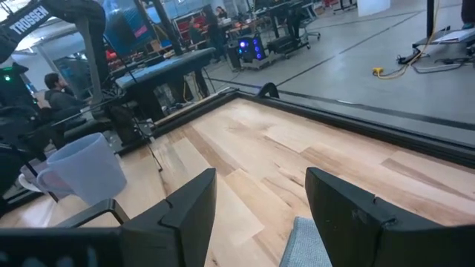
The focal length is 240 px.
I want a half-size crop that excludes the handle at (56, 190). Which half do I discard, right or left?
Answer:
left
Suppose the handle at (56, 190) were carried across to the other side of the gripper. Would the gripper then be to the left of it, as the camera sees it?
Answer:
yes
